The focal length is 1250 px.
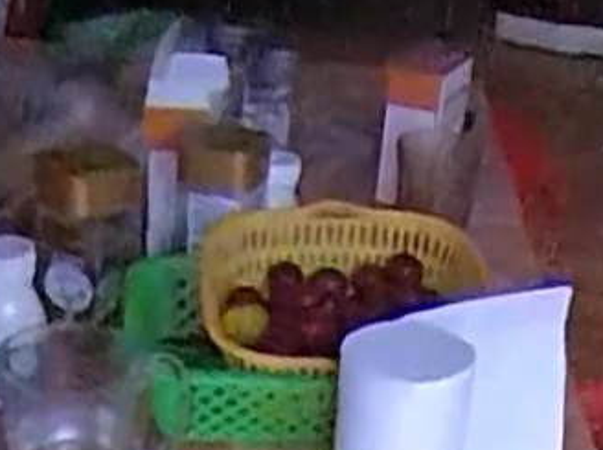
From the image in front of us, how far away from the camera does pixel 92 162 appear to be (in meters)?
0.936

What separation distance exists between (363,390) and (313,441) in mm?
118

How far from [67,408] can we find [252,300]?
0.514 feet

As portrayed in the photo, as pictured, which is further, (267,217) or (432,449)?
(267,217)

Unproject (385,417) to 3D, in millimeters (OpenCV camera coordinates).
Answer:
(46, 107, 683)

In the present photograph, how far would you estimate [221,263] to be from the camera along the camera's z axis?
2.961 ft

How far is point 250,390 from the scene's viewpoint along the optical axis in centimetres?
78.3

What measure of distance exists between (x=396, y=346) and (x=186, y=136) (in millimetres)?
343

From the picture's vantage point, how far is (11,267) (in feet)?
2.556

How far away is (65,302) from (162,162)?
0.505ft

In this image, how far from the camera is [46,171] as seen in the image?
937mm

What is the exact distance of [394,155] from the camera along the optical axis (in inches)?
50.00

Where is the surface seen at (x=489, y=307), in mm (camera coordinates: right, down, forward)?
(113, 50, 744)

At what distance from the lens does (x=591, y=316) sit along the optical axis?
205.6 centimetres

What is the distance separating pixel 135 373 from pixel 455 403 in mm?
202

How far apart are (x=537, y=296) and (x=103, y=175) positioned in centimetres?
34.0

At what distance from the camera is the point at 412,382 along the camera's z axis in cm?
65.6

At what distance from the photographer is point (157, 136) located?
99.3 centimetres

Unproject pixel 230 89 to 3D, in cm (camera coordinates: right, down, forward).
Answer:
(-5.9, -11.4, 106.3)
